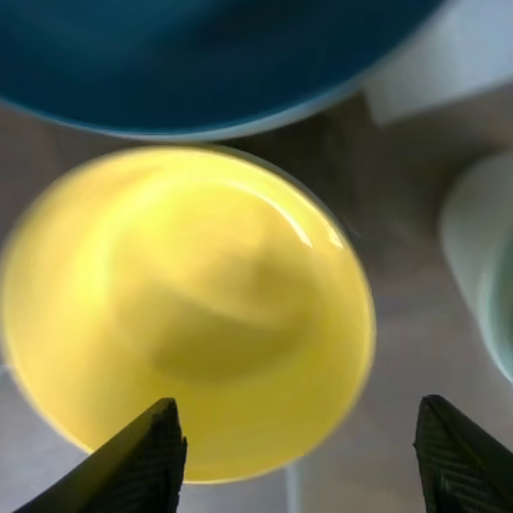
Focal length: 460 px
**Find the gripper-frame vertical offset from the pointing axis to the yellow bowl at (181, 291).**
3.0 centimeters down

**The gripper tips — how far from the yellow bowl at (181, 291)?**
12.1 centimeters

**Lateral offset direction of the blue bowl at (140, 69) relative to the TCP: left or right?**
left

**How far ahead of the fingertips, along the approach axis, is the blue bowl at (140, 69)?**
9.4 centimeters

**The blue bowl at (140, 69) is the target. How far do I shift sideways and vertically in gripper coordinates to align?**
5.4 centimeters left, 6.1 centimeters up

